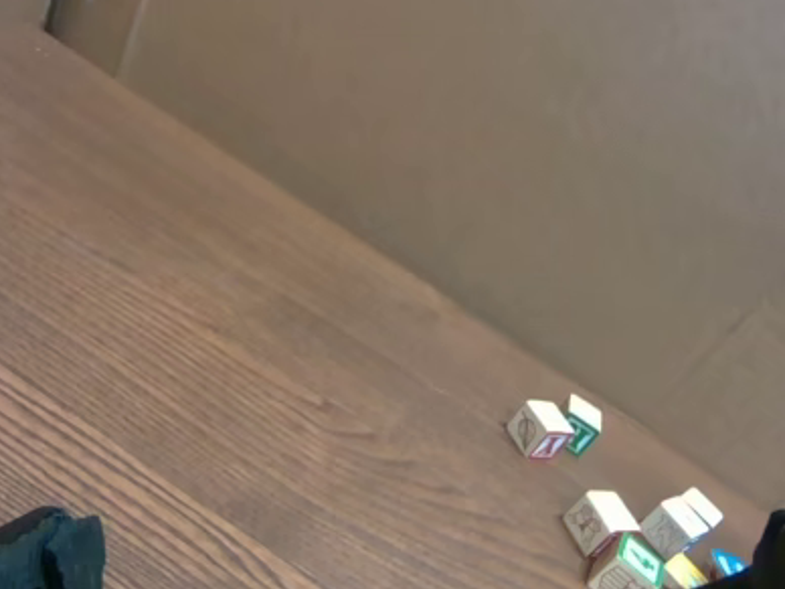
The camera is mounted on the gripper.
The side of the gripper that the blue-faced cube at (583, 413) is on is the right.
The side of the gripper that the white picture cube at (672, 527) is on is the right.
The white picture cube at (672, 527) appears at a camera distance of 45.0 centimeters.
The approach-axis offset between the TCP and the blue-faced cube at (583, 413) is 35.0 centimeters.
